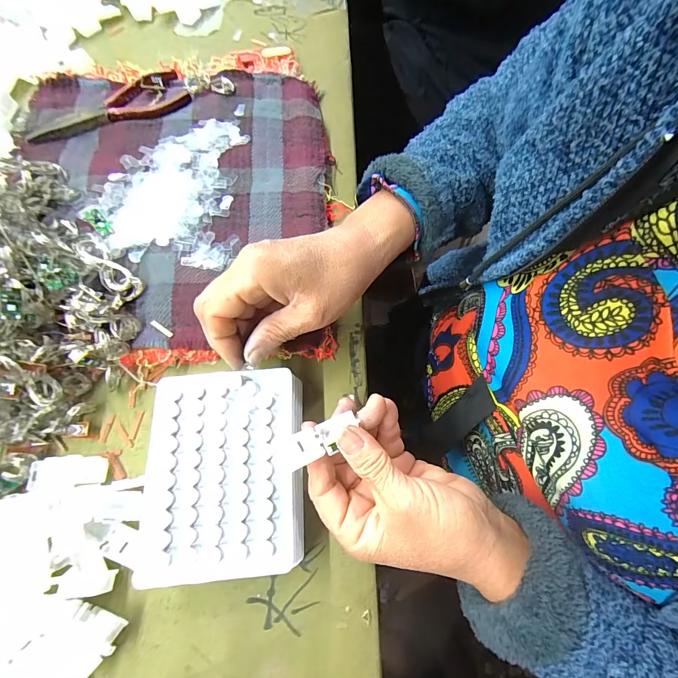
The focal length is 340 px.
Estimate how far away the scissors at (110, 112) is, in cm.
34.0
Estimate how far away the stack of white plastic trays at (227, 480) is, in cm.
23.4
